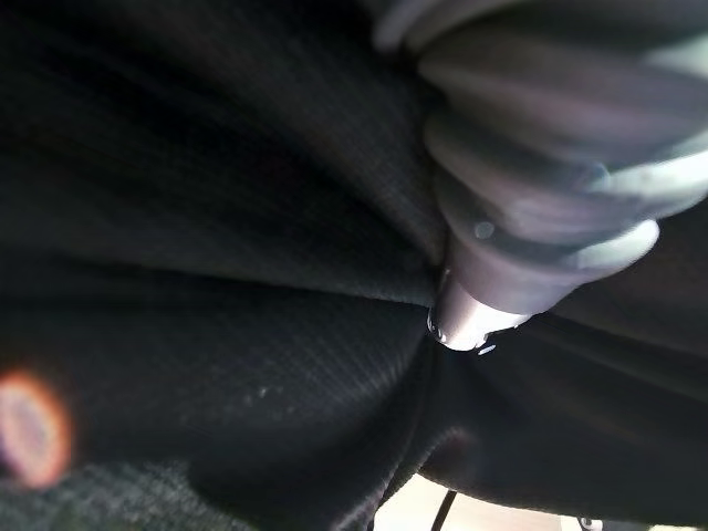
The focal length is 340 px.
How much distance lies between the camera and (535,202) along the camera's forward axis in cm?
6.3

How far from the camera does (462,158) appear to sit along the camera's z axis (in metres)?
0.066

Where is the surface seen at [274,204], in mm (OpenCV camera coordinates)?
(-16, -15, 63)

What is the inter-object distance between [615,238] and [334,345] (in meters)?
0.062

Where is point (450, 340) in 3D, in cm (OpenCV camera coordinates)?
(2.5, 1.5, 9.6)

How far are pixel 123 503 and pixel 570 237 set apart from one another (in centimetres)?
8.8

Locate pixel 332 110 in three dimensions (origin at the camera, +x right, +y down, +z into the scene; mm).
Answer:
(-5, -31, 61)

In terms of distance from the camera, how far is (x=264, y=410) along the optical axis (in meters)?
0.060

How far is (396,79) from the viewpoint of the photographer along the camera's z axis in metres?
0.064

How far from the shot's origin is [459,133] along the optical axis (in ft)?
0.213

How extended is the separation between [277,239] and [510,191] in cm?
4.3

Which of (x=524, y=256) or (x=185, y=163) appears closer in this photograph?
(x=185, y=163)

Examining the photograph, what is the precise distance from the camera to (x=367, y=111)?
0.211 ft

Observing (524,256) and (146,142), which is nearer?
(146,142)

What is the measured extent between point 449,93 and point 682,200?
0.045 metres

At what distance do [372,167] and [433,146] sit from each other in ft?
0.042

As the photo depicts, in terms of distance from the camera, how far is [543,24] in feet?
0.157

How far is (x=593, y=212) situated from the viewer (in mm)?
62

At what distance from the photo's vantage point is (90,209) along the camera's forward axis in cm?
4.5

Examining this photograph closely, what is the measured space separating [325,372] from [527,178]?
51 mm

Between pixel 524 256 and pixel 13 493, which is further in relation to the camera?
pixel 524 256
